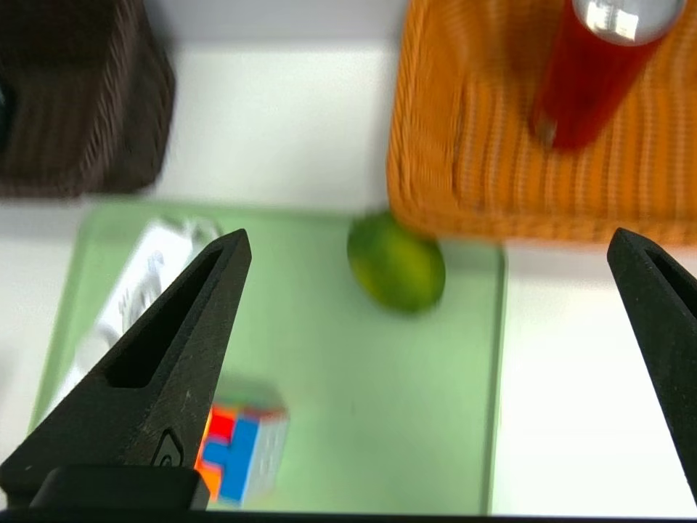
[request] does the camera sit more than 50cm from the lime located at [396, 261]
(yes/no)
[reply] No
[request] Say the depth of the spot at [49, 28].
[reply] 45.2cm
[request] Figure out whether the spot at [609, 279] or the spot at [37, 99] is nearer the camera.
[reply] The spot at [609, 279]
